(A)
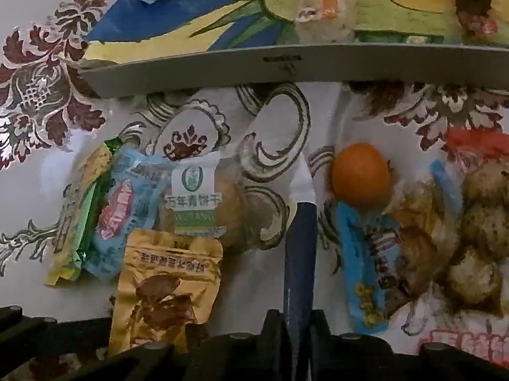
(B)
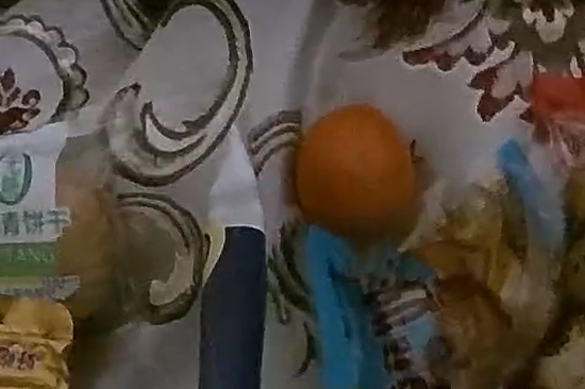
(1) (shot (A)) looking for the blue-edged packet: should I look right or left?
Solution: right
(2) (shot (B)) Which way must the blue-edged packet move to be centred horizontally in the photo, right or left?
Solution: left
